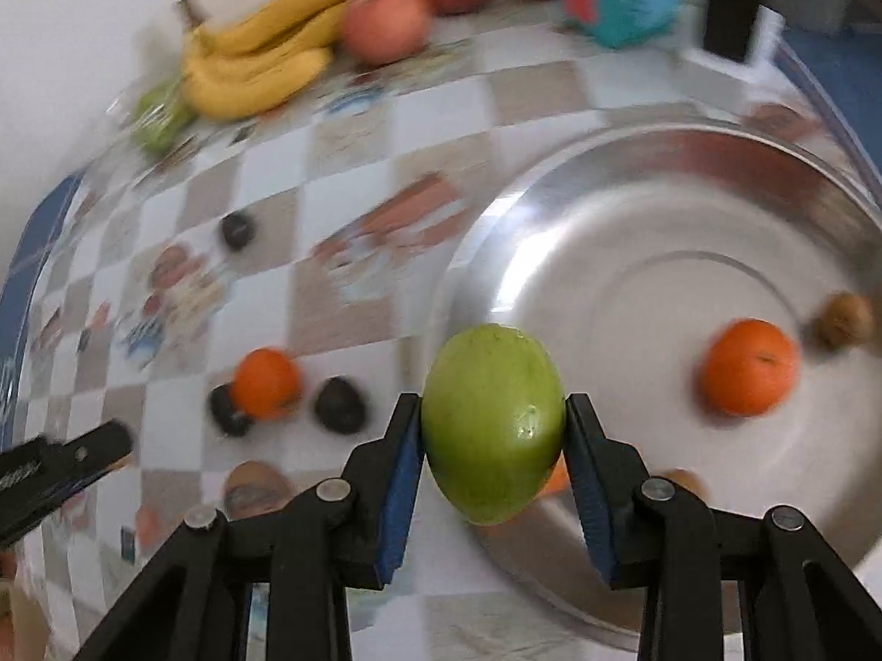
Can you tell whether the green fruit near [493, 394] is broader than 1 centimetre? (yes/no)
Answer: Yes
From where this photo was taken, how far away is the green fruit near [493, 394]? (in centimetres)
Answer: 10.1 centimetres
